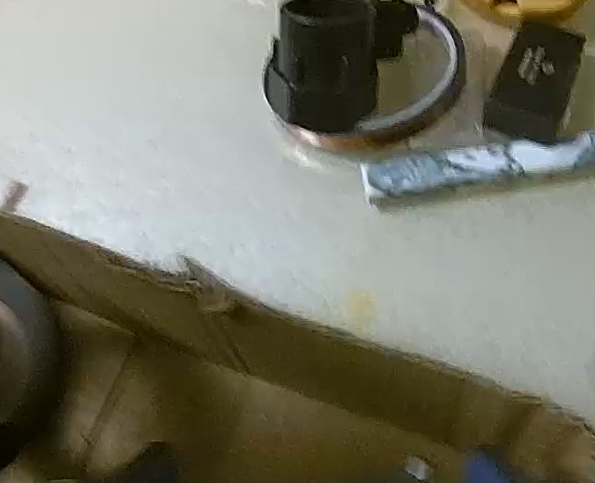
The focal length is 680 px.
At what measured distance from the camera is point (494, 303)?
251 mm

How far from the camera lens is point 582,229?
0.852 feet

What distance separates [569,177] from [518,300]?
0.062 m

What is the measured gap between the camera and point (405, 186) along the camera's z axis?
0.270 meters

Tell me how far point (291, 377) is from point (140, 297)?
0.184 ft

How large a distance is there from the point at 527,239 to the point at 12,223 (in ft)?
0.623

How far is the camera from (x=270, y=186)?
0.959 feet

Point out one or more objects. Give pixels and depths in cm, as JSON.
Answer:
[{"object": "box", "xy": [332, 361], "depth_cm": 19.5}]

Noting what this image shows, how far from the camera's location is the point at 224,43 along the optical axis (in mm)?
340

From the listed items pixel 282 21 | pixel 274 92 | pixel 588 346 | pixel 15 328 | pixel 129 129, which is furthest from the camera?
pixel 129 129

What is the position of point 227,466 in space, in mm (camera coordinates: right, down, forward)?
(-25, 77, 230)

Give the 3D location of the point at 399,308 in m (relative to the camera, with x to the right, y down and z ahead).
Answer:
(0.038, 0.025, 0.256)

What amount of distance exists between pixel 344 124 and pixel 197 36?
4.57 inches

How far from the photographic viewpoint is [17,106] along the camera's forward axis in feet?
1.132

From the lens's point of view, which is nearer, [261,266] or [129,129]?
[261,266]

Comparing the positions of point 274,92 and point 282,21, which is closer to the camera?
point 282,21

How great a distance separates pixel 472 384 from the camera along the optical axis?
0.168m

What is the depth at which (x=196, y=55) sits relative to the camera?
0.340m
